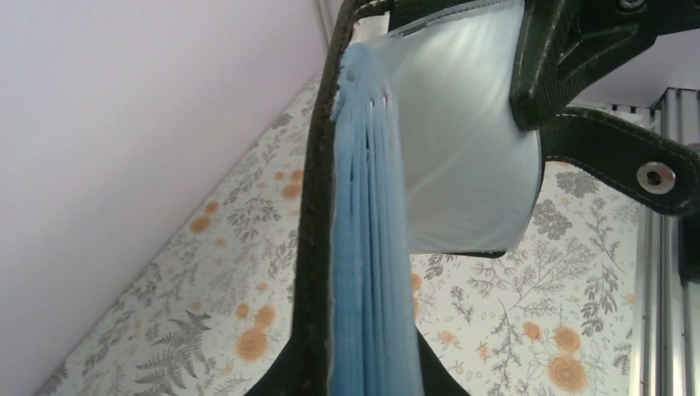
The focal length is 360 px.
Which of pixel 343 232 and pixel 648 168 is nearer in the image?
pixel 343 232

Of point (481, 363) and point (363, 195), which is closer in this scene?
point (363, 195)

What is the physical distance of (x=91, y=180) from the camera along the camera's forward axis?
1.677 feet

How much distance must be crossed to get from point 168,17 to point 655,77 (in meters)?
0.860

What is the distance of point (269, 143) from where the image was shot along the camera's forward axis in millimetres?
778

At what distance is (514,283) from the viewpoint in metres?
0.491

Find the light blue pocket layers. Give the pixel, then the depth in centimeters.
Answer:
[367,247], 6.4 centimeters

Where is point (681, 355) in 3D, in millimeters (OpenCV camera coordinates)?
(376, 181, 404)

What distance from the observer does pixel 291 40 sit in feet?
2.660

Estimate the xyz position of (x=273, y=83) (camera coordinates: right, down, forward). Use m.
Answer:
(-0.174, -0.253, 0.796)

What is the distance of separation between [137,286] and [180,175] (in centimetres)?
20.3

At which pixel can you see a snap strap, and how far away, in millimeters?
[656,175], 105 millimeters

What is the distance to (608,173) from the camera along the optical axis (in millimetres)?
114

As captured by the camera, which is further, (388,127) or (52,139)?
(52,139)

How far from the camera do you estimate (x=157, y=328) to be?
54.4 centimetres

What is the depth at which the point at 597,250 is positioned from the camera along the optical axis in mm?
499

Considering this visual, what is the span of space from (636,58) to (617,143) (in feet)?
2.424

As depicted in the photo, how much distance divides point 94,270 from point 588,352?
0.697m

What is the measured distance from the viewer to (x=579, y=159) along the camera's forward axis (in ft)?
0.388
